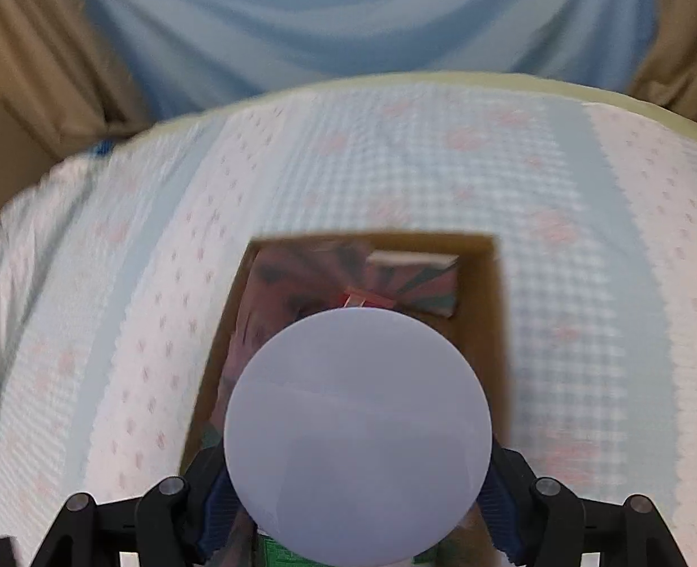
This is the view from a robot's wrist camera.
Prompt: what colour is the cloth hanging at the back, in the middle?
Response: The cloth hanging at the back is blue.

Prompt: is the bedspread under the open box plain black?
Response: no, it's patterned with checks and stripes

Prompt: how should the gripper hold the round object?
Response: by opposite sides, kept level

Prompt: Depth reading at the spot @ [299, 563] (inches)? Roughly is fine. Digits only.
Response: 6

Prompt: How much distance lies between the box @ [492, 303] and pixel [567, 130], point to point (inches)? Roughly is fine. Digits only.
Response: 14

